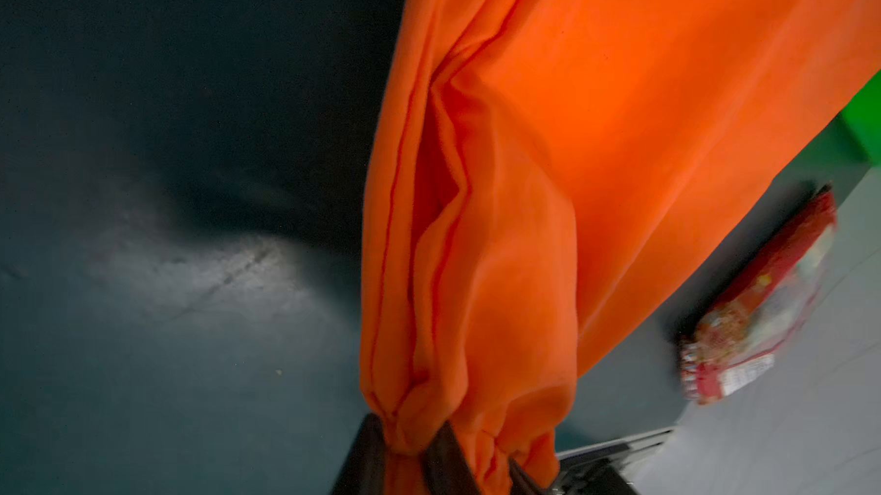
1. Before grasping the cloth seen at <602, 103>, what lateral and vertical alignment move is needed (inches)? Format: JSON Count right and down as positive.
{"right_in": 3.6, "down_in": -3.0}
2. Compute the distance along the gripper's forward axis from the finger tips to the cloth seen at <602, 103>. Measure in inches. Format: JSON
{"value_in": 4.2}
